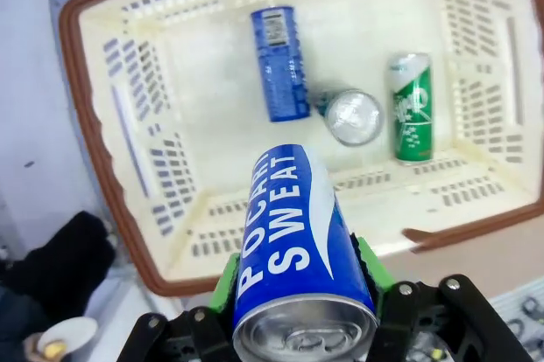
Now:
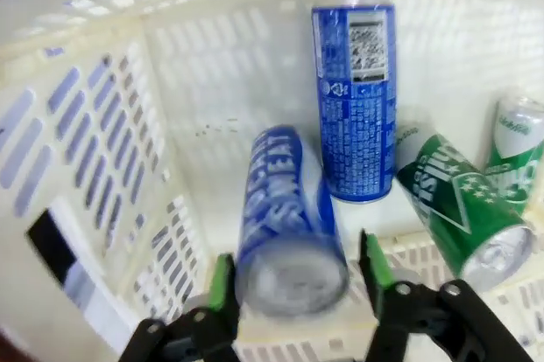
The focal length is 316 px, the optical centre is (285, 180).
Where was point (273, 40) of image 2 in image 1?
[235, 38]
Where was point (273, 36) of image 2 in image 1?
[235, 35]
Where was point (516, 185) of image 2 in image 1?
[410, 110]
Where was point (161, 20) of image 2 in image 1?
[175, 31]
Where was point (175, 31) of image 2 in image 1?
[182, 36]
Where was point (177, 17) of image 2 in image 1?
[183, 28]
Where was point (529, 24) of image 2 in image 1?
[406, 4]
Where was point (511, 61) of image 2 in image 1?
[395, 31]
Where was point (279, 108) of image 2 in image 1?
[242, 77]
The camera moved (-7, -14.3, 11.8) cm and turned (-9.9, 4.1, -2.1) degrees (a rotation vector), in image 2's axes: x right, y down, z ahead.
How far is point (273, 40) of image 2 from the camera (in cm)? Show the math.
Same point in image 1: (235, 38)
Lens distortion: too large to triangulate
Depth: about 20.4 cm
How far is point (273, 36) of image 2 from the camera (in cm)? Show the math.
Same point in image 1: (235, 35)
Lens distortion: too large to triangulate
Depth: about 20.2 cm
